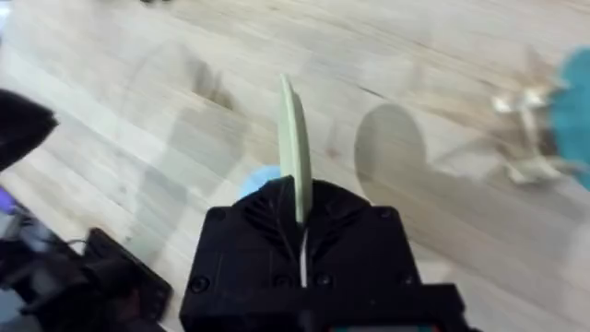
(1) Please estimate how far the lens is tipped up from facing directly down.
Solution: 26 degrees.
